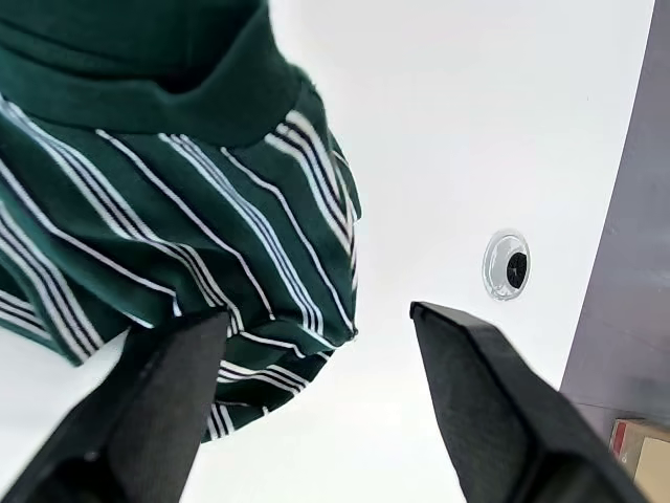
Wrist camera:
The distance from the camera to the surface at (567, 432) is 5.0 cm.
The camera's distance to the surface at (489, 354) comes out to 6.5 cm.
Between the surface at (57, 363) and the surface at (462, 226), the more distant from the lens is the surface at (462, 226).
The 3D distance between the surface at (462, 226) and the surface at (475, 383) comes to 20.9 cm.
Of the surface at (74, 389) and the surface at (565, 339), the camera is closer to the surface at (74, 389).
